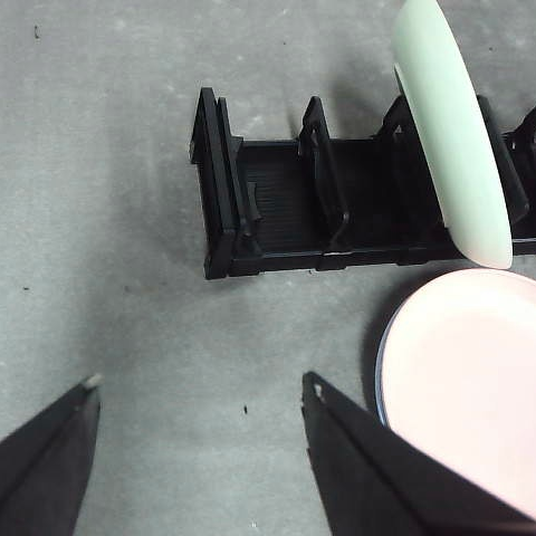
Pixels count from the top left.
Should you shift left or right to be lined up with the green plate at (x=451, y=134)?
Right

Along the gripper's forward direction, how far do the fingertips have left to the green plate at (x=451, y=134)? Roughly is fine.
19 cm

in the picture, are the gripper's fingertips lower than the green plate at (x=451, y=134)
Yes

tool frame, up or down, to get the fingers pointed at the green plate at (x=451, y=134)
Up

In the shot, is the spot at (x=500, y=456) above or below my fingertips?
Below

